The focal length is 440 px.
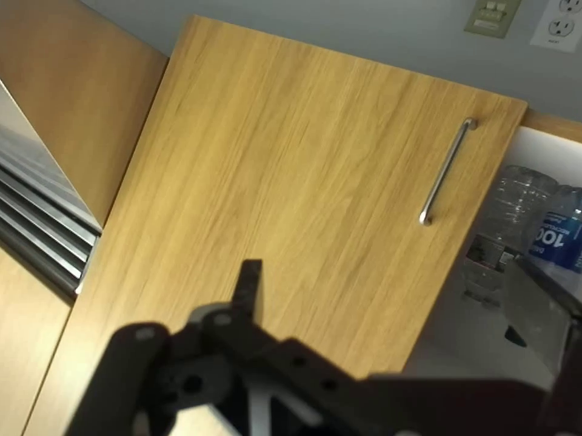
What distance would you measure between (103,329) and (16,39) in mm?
376

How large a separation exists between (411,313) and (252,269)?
1.024 feet

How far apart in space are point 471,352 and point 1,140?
900 millimetres

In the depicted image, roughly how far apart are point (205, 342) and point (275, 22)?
1.02 metres

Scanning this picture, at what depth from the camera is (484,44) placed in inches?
31.00

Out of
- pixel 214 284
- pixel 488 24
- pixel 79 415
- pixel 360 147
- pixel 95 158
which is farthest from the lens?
pixel 488 24

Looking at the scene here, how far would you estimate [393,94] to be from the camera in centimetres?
46.3

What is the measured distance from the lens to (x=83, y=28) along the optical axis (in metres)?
0.53

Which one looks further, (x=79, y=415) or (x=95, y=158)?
(x=95, y=158)

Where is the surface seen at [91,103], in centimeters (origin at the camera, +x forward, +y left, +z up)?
(57.0, 25.4, 14.7)

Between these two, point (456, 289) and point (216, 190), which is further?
point (456, 289)

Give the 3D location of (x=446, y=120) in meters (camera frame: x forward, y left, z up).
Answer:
(0.435, -0.152, 0.096)

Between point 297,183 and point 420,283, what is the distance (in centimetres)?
17.0

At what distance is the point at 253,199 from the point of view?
0.52 meters

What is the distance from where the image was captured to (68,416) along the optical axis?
0.63m

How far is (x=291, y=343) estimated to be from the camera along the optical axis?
3.88 inches

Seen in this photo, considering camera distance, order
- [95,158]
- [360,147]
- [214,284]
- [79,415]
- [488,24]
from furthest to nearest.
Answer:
[488,24] → [95,158] → [214,284] → [360,147] → [79,415]

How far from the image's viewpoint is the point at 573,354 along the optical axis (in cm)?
9.3

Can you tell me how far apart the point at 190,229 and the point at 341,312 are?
22.5 centimetres

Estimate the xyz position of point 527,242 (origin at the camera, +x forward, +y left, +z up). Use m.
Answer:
(0.586, -0.311, -0.032)

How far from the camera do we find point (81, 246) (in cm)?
68.5

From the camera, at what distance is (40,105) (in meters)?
0.52

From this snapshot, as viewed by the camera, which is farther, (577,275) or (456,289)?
(456,289)
